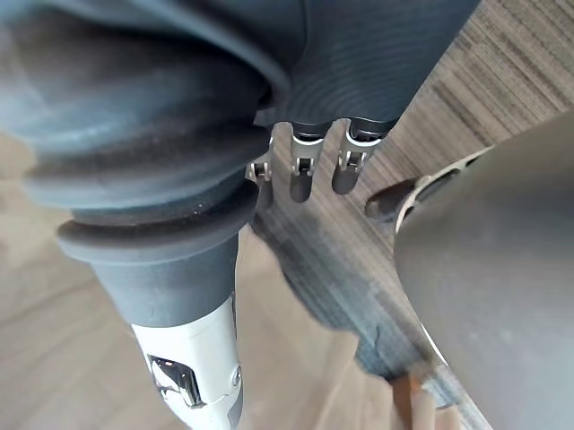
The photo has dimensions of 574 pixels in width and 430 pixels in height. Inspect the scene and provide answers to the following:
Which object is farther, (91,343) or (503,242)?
(91,343)

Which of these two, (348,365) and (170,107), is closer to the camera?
(170,107)

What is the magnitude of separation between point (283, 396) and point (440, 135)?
0.509 meters

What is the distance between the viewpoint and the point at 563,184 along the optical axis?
0.075 meters

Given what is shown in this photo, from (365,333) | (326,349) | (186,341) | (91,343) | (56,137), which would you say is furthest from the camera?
(365,333)

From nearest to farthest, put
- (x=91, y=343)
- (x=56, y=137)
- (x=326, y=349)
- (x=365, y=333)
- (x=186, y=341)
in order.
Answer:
(x=56, y=137) → (x=186, y=341) → (x=91, y=343) → (x=326, y=349) → (x=365, y=333)

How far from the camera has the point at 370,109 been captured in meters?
0.092

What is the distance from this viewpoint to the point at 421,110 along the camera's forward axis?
20.11 inches

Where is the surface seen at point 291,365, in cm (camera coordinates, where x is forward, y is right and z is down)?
(33.9, 1.4, 17.6)

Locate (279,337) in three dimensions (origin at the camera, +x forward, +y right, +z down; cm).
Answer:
(35.6, -0.1, 14.7)

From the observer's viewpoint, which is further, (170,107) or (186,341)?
(186,341)

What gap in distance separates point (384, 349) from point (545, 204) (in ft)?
2.006

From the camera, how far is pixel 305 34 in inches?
2.29

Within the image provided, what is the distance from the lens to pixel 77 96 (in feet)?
0.139

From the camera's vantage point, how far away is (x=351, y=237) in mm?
581

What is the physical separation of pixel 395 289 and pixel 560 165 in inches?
21.20

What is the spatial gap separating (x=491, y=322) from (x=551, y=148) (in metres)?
0.058

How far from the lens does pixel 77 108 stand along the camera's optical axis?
4.3 cm

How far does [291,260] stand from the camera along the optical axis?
2.081 feet

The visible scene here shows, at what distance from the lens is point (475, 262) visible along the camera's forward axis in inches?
3.70

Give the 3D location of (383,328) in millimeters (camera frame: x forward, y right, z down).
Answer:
(591, 226, 224)

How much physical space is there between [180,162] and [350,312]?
0.623 m

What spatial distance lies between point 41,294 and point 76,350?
0.170ft
